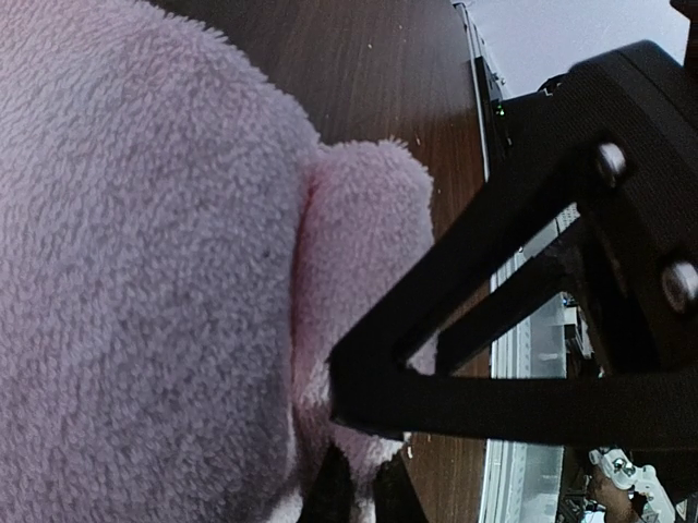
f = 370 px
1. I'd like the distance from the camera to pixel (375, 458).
7.7 centimeters
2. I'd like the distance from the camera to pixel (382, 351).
6.6 centimeters
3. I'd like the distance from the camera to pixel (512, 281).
9.8 centimeters
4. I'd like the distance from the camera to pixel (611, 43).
40.2 centimeters
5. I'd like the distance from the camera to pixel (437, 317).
6.4 centimeters
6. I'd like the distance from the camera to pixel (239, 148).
6.6 centimeters
